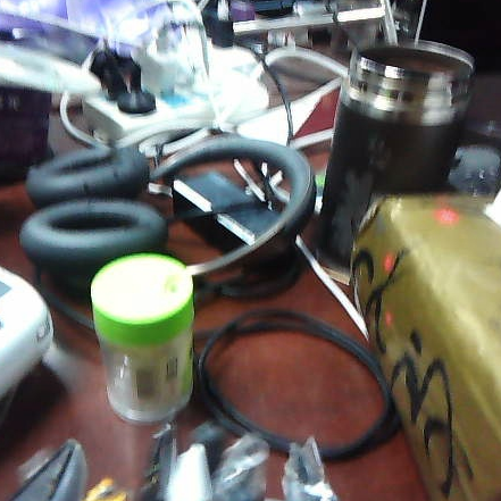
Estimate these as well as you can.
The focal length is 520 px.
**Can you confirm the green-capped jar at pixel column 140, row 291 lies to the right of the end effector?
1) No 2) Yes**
1)

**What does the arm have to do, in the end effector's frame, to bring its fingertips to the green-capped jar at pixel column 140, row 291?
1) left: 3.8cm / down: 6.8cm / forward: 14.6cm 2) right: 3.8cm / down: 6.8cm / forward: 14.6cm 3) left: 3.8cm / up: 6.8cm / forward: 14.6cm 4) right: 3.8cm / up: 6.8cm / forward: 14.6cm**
1)

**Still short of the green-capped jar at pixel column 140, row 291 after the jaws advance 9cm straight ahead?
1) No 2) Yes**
2)

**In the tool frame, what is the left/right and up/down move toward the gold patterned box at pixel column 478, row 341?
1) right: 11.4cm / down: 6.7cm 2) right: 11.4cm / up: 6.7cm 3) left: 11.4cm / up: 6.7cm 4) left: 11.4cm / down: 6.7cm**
1)

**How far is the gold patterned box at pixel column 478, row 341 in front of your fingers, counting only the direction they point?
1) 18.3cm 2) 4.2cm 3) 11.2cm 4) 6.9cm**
3)

